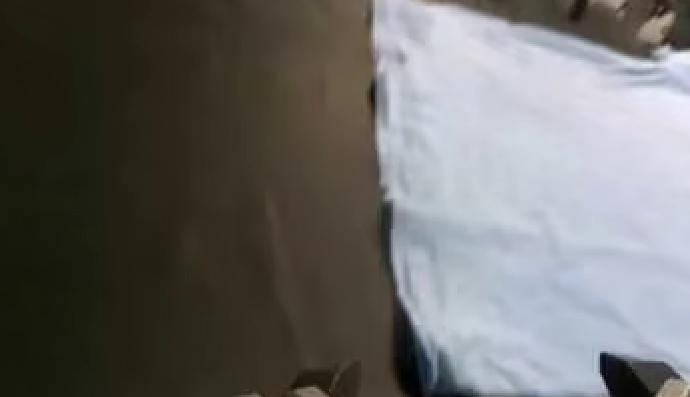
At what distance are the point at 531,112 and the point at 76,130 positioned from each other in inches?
12.02

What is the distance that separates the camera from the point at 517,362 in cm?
29.0

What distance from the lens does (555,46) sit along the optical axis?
0.60 metres

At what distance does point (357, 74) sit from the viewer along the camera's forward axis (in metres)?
0.48

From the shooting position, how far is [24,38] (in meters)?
0.42

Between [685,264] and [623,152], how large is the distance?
0.12 m

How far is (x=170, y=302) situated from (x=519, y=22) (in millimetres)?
475

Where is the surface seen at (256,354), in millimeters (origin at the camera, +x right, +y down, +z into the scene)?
(-35, 64, 276)

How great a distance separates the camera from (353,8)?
56.2cm

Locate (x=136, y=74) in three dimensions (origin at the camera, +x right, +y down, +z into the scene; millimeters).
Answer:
(-120, -73, 415)

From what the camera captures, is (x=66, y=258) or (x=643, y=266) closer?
(x=66, y=258)

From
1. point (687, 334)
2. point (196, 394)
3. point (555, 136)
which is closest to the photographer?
point (196, 394)

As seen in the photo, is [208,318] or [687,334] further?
[687,334]

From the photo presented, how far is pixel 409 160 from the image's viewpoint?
403mm

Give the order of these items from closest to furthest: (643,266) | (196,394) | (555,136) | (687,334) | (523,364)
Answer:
(196,394) → (523,364) → (687,334) → (643,266) → (555,136)

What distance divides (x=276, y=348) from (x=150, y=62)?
0.740 feet

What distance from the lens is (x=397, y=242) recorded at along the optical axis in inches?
13.45

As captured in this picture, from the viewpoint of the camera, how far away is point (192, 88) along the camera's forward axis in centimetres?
41.8

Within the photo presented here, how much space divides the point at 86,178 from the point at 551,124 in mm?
316

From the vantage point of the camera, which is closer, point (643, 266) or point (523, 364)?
point (523, 364)

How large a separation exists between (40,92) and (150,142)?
0.07 metres

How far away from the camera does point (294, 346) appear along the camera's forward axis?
0.28 m

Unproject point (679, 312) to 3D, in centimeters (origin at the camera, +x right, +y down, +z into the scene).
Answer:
(18.9, 6.4, 34.4)
